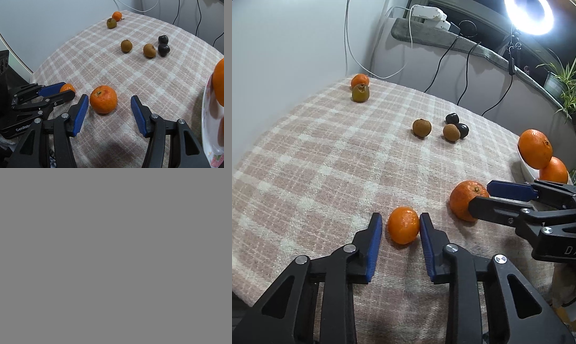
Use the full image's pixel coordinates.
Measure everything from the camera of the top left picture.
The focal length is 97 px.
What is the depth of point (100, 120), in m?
0.129
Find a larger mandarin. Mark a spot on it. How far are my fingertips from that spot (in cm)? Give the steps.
Where the fingertips would meet: pixel (109, 99), depth ≈ 12.9 cm
Larger mandarin: pixel (103, 98), depth ≈ 11.8 cm
Forward = object depth - fingertip depth = 11.8 - 12.9 = -1.1 cm
Right of the fingertips ≈ -0.8 cm
Down from the fingertips ≈ -0.4 cm
Straight-line distance = √(forward² + right² + down²) = √((-1.1)² + (-0.8)² + (-0.4)²) = 1.4 cm
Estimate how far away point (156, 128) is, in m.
0.060
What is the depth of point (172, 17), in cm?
35.0
